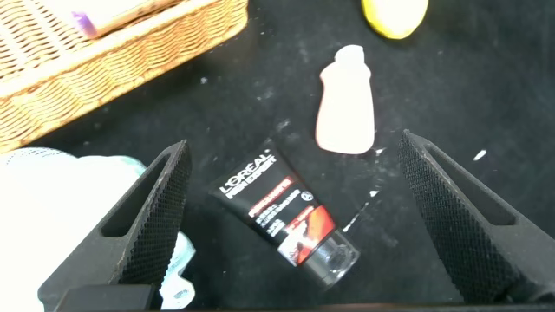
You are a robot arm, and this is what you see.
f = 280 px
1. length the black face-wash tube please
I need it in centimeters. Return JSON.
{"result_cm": 12.1}
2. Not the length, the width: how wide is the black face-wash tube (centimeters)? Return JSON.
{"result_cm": 5.1}
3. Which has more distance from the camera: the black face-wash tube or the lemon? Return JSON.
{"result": "lemon"}
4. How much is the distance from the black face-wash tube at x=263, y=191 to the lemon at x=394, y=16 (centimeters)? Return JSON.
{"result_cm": 24.2}
